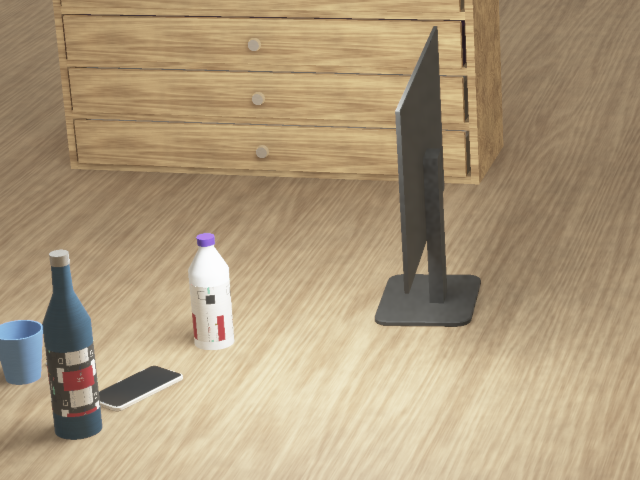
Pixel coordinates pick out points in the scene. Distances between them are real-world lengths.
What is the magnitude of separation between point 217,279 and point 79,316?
370 mm

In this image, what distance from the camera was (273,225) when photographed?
4.159 m

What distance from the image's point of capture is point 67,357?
3.258 meters

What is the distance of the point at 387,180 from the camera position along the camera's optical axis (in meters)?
4.365

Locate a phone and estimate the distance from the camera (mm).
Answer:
(137, 387), 3459 mm

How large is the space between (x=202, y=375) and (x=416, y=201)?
46.4 cm

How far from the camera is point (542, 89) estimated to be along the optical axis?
16.070ft

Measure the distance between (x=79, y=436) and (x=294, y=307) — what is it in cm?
59.2

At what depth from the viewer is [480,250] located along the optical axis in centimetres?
396.3

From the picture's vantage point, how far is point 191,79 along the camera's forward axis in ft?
14.419

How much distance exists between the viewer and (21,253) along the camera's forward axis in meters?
4.099

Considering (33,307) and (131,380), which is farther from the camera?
(33,307)

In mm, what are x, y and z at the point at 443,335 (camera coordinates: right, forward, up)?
(212, 3602, -164)

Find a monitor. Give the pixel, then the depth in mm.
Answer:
(424, 211), 3651 mm

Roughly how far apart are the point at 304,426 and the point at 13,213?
48.55 inches

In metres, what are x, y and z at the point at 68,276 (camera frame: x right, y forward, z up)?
(-0.388, 3.242, -0.056)

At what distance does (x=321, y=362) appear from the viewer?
138.89 inches

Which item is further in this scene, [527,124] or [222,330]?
[527,124]
